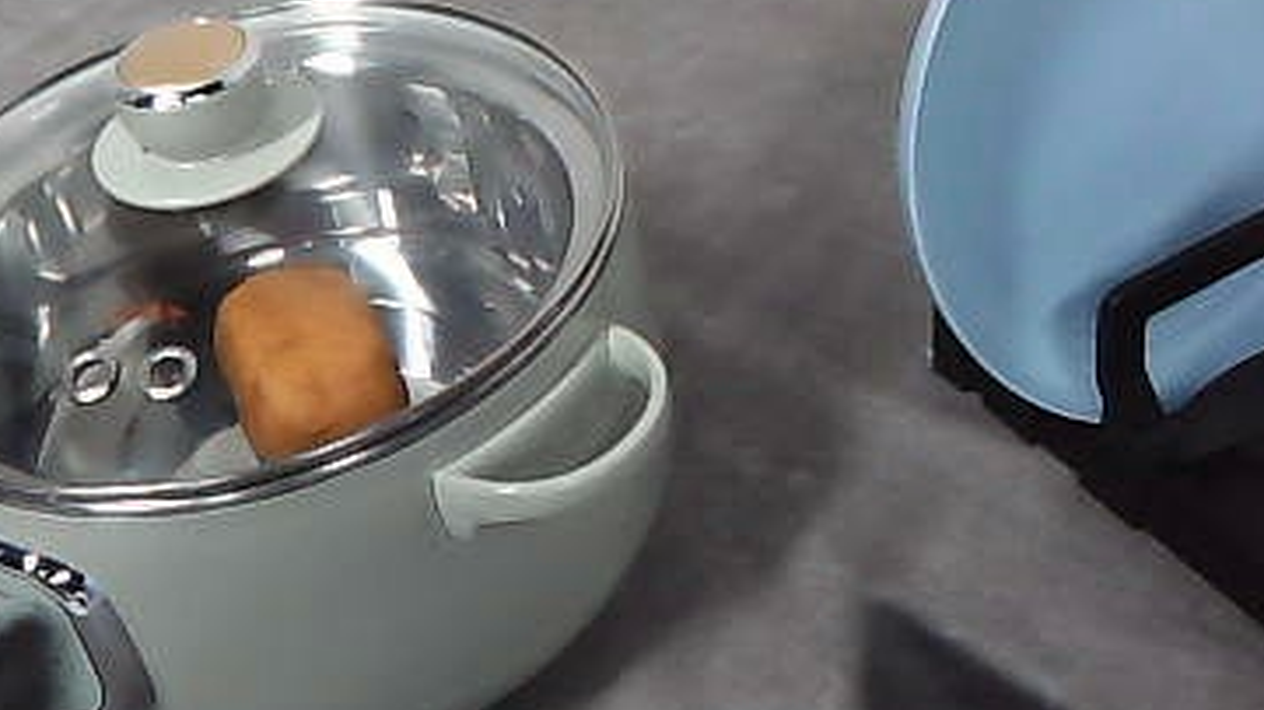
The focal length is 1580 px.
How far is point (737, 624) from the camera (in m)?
0.50
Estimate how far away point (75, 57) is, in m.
0.87
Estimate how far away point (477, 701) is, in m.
0.46
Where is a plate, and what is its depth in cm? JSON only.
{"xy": [1181, 22], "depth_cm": 51.3}
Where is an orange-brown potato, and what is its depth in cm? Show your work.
Location: (302, 351)
Edge pixels: (230, 384), (379, 324)
Size in pixels = √((379 − 230)² + (384 − 324)²) = 161 px
Real size ≈ 5.1 cm
Depth = focal length × real size / size in pixels = 1580 × 5.1 / 161 = 50.0 cm
